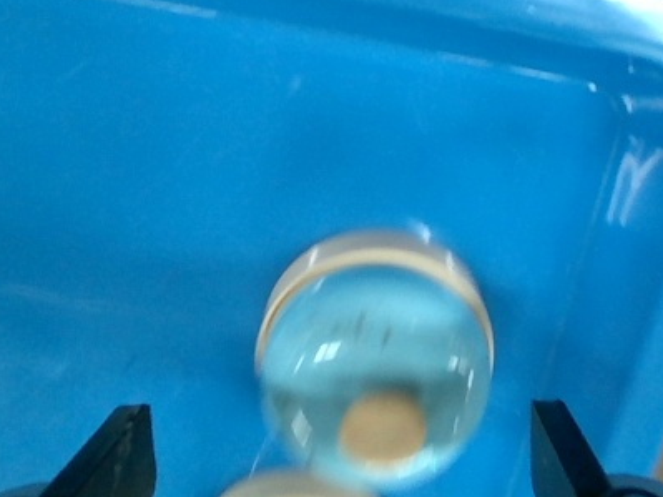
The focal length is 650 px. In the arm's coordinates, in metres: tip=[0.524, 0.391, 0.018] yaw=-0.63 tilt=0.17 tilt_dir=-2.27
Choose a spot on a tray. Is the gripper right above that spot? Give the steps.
Tray: at (127, 90)
Going straight down, the gripper lands at: (341, 414)
Gap right in the picture: about -0.055 m
Gap up in the picture: about 0.080 m
Picture right, in the arm's axes = (cos(yaw), sin(yaw)) = (cos(-0.63), sin(-0.63)) = (0.808, -0.589)
Picture up, in the arm's axes = (-sin(yaw), cos(yaw)) = (0.589, 0.808)
Move = gap right * picture right + gap up * picture up = -0.055 * (0.808, -0.589) + 0.080 * (0.589, 0.808) = (0.003, 0.097) m
Target = tip + move = (0.524, 0.391) + (0.003, 0.097) = (0.527, 0.488) m
Length of the move = sqrt(0.003^2 + 0.097^2) = 0.097 m
Lined up (within 0.02 m)? 0.097 >= 0.02, so no
